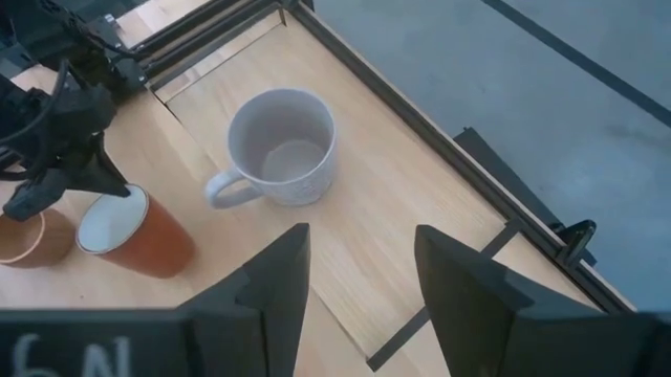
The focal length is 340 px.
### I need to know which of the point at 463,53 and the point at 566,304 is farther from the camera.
The point at 463,53 is more distant.

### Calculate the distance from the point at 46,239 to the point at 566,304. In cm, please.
62.3 centimeters

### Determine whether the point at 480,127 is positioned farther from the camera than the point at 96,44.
Yes

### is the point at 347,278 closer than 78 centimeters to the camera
Yes

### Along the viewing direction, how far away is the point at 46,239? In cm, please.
48.2 centimeters.

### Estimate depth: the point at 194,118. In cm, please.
Roughly 42.9 centimeters.

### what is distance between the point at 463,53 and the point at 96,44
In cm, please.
Just about 174.3 centimeters.

